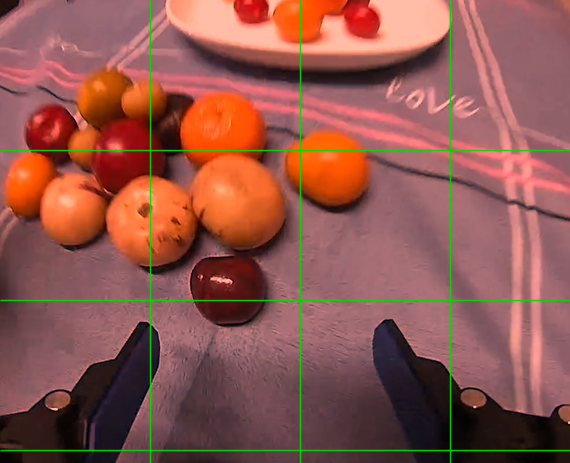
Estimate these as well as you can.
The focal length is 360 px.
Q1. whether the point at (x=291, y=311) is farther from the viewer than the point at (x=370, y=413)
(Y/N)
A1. Y

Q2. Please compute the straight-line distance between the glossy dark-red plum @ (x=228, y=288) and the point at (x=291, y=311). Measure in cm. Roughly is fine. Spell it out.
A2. Three centimetres

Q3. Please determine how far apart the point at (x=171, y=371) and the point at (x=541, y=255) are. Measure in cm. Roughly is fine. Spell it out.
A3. Twenty centimetres

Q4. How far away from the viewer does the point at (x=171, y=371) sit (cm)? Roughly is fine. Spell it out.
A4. Fourteen centimetres

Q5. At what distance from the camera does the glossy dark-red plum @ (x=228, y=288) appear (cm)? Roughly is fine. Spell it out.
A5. Fourteen centimetres

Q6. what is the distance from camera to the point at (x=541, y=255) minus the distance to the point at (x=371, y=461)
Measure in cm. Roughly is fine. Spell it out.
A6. Four centimetres

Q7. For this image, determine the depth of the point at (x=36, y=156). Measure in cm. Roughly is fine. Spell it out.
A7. Eighteen centimetres

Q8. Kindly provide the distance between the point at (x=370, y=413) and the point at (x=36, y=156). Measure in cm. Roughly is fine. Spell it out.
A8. Twenty-three centimetres

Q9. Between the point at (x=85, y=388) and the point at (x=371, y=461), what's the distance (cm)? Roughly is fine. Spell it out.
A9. Eleven centimetres

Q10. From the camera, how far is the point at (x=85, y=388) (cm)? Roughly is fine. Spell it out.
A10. Seven centimetres

